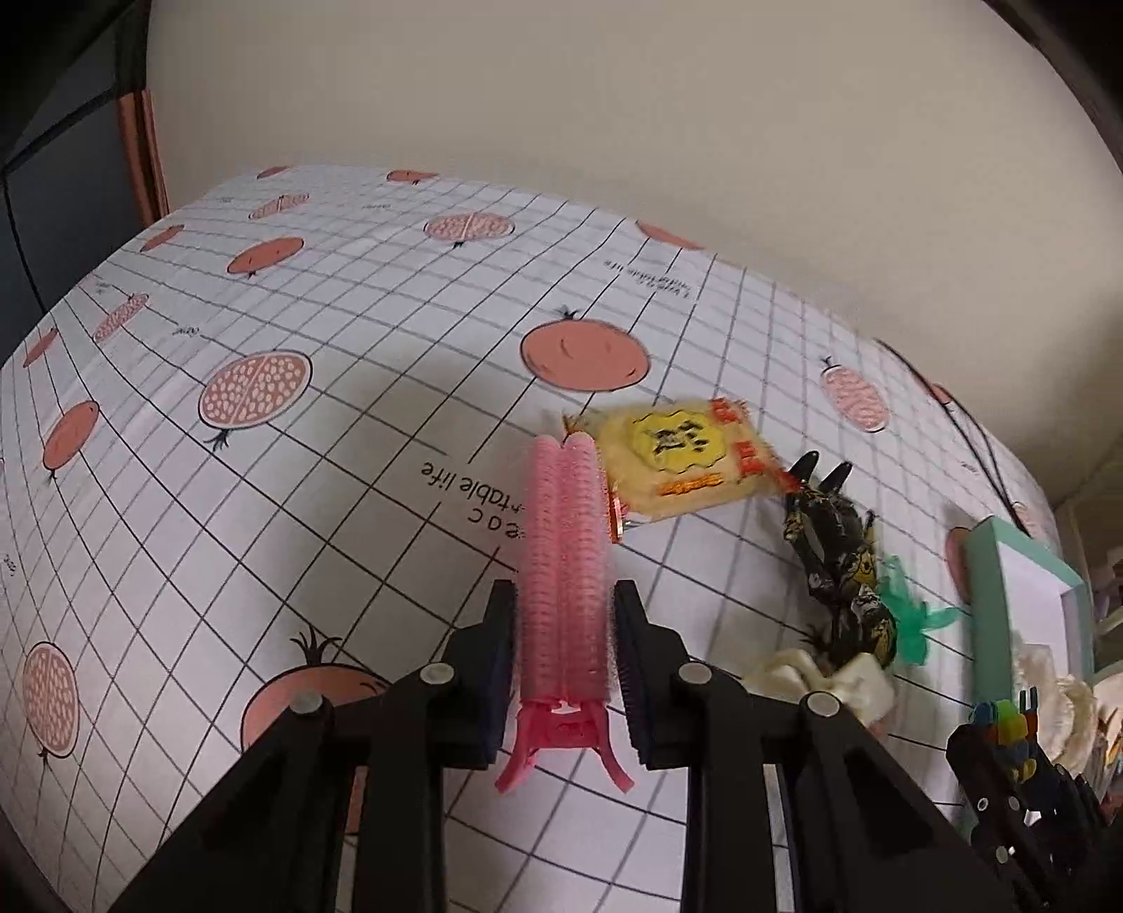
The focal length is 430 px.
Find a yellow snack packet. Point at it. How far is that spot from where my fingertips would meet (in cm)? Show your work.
Where the fingertips would meet: pixel (559, 596), depth ≈ 13.1 cm
Yellow snack packet: pixel (688, 454), depth ≈ 15.5 cm
Forward = object depth - fingertip depth = 15.5 - 13.1 = 2.4 cm
Right of the fingertips ≈ 4.7 cm
Down from the fingertips ≈ -4.6 cm
Total distance = √(forward² + right² + down²) = √(2.4² + 4.7² + (-4.6)²) = 7.0 cm
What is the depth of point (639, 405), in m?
0.200
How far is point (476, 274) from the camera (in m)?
0.249
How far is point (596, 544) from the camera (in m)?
0.120
